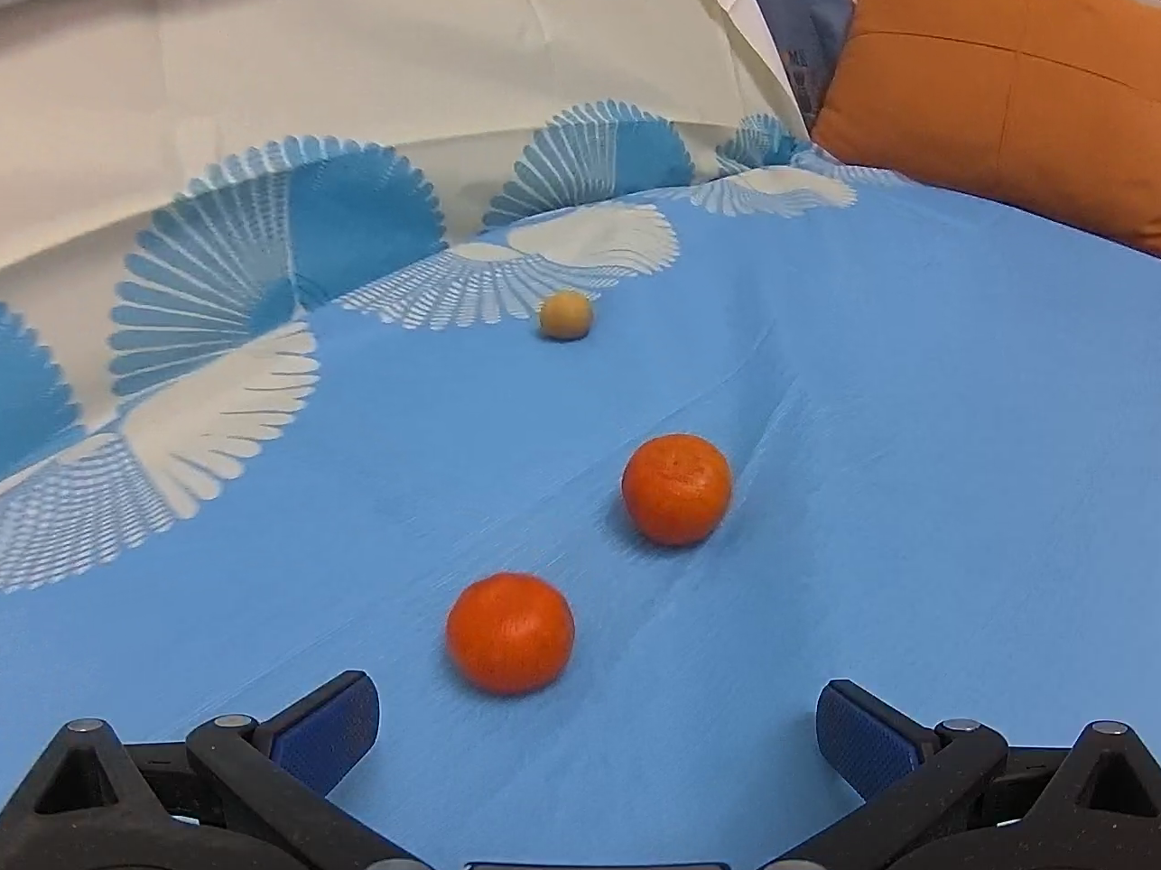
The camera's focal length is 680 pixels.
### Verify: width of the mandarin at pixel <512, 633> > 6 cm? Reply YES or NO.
NO.

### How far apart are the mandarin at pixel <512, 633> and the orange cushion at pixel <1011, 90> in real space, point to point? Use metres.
It comes to 0.845 m.

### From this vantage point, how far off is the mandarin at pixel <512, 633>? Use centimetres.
The depth is 17.0 cm.

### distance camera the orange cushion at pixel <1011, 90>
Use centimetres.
Roughly 56.8 cm.

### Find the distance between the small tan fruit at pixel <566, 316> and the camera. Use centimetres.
The depth is 33.1 cm.

